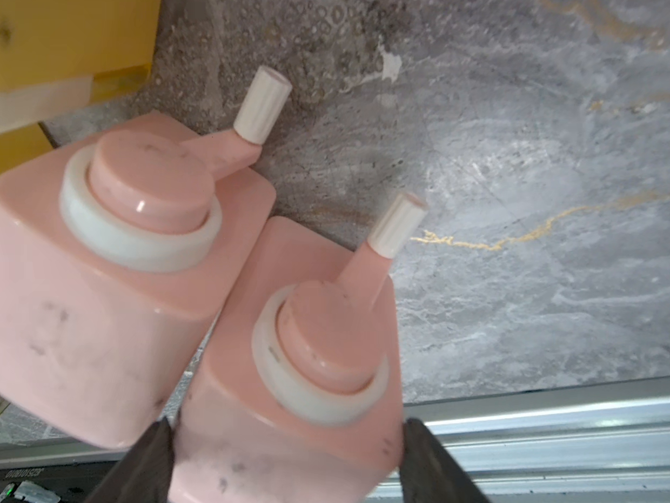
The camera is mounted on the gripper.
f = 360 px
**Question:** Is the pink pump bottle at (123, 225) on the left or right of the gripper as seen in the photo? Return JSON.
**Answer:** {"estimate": "left"}

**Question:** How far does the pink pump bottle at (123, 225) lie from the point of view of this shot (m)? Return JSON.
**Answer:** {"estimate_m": 0.08}

